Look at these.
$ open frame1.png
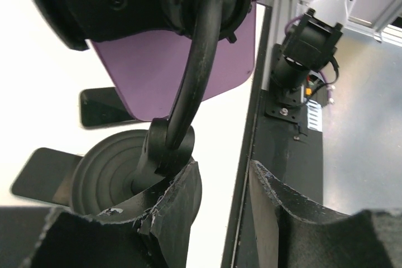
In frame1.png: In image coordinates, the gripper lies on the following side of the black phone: right.
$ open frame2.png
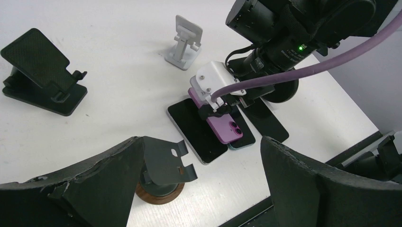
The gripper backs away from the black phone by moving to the left.
